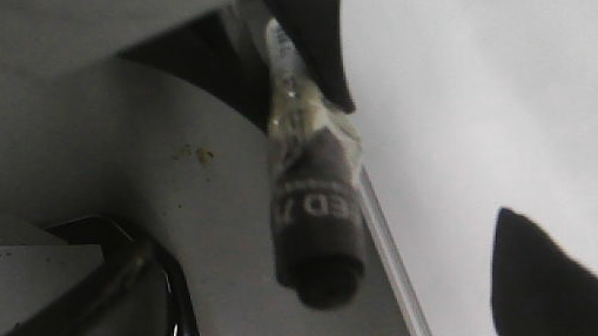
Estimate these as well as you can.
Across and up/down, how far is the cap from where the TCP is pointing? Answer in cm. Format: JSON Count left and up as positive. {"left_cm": 0.1, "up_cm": -0.3}
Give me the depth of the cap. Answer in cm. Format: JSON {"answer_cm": 11.9}
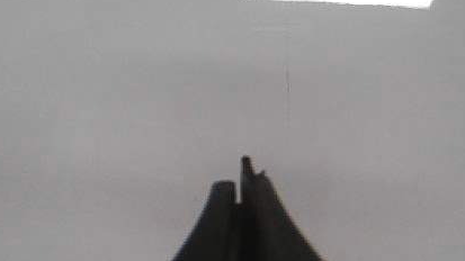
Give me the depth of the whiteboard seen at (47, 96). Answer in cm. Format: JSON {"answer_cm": 32.9}
